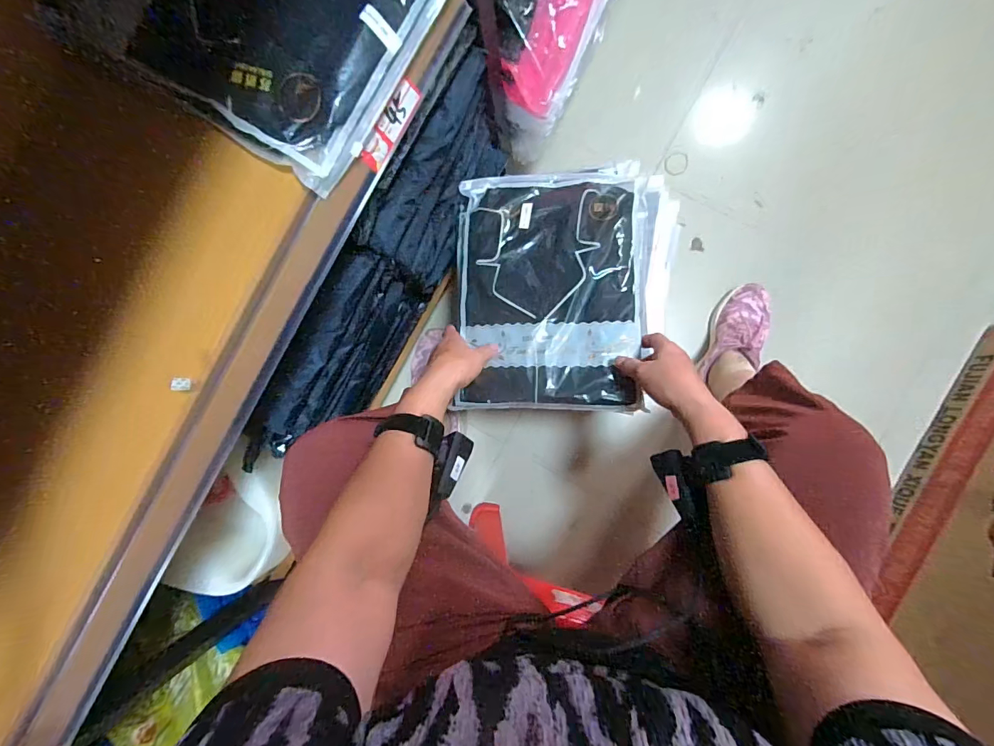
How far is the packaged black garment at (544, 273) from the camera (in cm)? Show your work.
Edge pixels: (555, 173), (555, 408)
True size ≈ 32.6 cm
Size in pixels = 408 - 173 = 235 px
Focal length ≈ 430 px
Distance = focal length * true size / size in pixels = 430 * 32.6 / 235 = 59.7 cm
